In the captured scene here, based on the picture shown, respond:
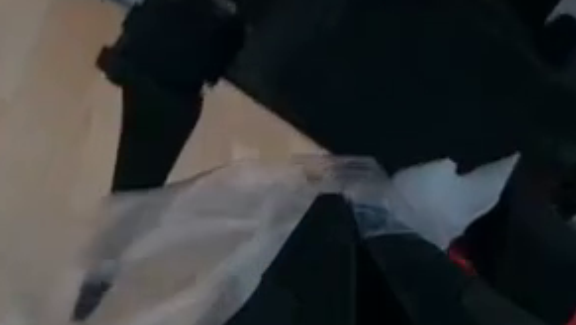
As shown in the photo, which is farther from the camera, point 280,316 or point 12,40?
point 12,40

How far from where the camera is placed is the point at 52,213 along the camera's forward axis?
0.310m

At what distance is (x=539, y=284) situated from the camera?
0.563ft

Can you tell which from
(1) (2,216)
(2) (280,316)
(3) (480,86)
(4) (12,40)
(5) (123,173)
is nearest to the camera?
(2) (280,316)

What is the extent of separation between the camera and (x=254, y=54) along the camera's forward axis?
0.154 metres

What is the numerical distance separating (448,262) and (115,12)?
0.418 meters

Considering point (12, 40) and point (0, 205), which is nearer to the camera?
point (0, 205)

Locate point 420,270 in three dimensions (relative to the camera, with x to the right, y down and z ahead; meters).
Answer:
(0.016, 0.013, 0.078)

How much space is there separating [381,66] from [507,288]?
0.070 m

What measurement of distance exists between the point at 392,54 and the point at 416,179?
0.093 ft

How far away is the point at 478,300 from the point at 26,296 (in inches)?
9.71

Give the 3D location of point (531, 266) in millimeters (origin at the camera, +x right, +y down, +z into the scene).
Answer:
(64, 27, 170)

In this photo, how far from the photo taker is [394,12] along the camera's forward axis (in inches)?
5.61

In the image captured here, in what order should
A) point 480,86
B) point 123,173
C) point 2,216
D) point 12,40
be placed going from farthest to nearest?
point 12,40
point 2,216
point 123,173
point 480,86

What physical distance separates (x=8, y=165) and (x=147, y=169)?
178 mm

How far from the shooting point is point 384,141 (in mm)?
147

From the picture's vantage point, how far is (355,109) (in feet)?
0.486

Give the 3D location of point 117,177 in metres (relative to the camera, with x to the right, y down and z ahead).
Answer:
(-0.046, 0.004, 0.175)

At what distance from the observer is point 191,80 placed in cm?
15.8

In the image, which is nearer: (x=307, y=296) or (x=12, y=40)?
(x=307, y=296)

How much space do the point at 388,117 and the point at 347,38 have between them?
0.021 metres

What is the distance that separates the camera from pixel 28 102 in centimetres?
35.6

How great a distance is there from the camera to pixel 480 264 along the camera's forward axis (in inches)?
6.69
